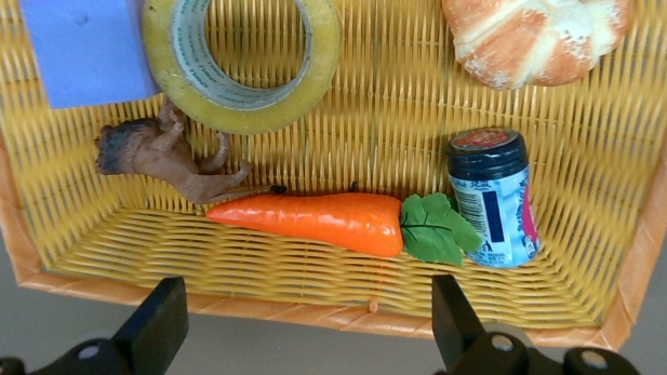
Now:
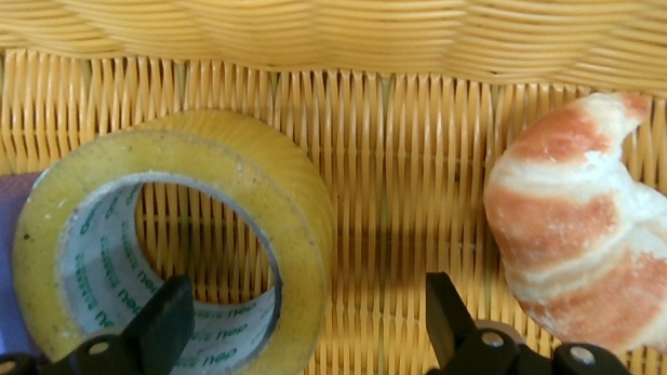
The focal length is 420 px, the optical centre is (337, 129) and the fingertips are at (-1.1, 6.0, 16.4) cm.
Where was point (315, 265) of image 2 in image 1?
[332, 24]
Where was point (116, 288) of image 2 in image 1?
[198, 62]
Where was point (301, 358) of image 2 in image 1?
[322, 86]
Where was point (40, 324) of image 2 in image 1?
[159, 69]
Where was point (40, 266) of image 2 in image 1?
[159, 28]
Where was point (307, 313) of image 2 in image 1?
[327, 55]
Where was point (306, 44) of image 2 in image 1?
out of view
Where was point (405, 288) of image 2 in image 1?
[390, 74]
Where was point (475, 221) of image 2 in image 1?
[438, 24]
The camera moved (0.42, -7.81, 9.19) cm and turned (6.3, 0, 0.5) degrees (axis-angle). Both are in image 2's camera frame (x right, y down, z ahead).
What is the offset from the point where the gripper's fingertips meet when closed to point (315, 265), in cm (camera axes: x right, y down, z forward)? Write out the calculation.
Same point in image 1: (332, 24)
Lens distortion: small
Corrected for the turn = (332, 24) rotated by (-6.3, 0, -0.5) degrees = (331, 72)
Parallax in y = 72 - 265 = -193 px
Pixels from centre = 72 - 129 = -57 px
Depth = (focal length * move down - pixels from centre * move ahead) / parallax = (420 * (-7.81) - (-57) * 9.19) / (-193) = (-3280.2 - (-523.83)) / (-193) = -2756.37 / (-193) = 14.3 cm
Right of the camera = (x - centre x) * depth / focal length = (315 - 337) * 14.3 / 420 = -0.7 cm
Down from the camera = (y - centre y) * depth / focal length = (265 - 129) * 14.3 / 420 = 4.6 cm
Offset = (right, down, depth) - fingertips = (-0.7, 4.6, 14.3) - (-1.1, 6.0, 16.4) = (0.4, -1.4, -2.1) cm
Between the fingers? maybe
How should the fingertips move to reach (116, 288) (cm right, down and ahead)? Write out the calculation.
Same point in image 1: (198, 62)
Lens distortion: small
Corrected for the turn = (198, 62) rotated by (-6.3, 0, -0.5) degrees = (199, 110)
Parallax in y = 110 - 288 = -178 px
Pixels from centre = 110 - 129 = -19 px
Depth = (focal length * move down - pixels from centre * move ahead) / parallax = (420 * (-7.81) - (-19) * 9.19) / (-178) = (-3280.2 - (-174.61)) / (-178) = -3105.59 / (-178) = 17.4 cm
Right of the camera ~ -9.3 cm
Down from the camera ~ 6.7 cm
Offset = (right, down, depth) - fingertips = (-9.3, 6.7, 17.4) - (-1.1, 6.0, 16.4) = (-8.2, 0.7, 1.0) cm
Between the fingers? no
